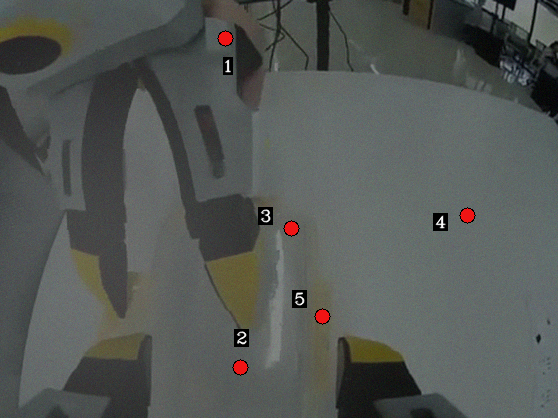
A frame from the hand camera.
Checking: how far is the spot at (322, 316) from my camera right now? 208 millimeters
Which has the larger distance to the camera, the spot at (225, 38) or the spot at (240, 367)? the spot at (240, 367)
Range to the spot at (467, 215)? 264 millimeters
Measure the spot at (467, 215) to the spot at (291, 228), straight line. 218 millimeters
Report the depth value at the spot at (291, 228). 258 millimeters
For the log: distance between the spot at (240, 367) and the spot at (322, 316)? 79 millimeters
